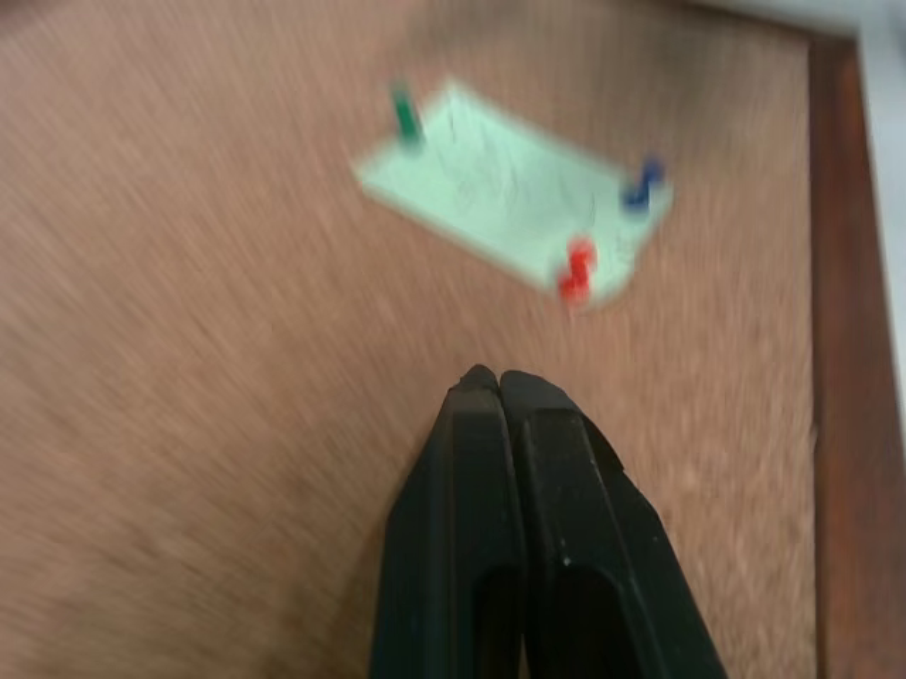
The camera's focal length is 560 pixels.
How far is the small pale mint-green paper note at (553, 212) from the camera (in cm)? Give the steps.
Physical size ~ 6.9 cm
Edges: (417, 146), (636, 253)
Size in pixels = sqrt((636 - 417)**2 + (253 - 146)**2) = 244 px
Depth = focal length * physical size / size in pixels = 560 * 6.9 / 244 = 15.8 cm
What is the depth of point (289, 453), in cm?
10.8
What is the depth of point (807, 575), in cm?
10.3
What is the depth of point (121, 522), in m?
0.10
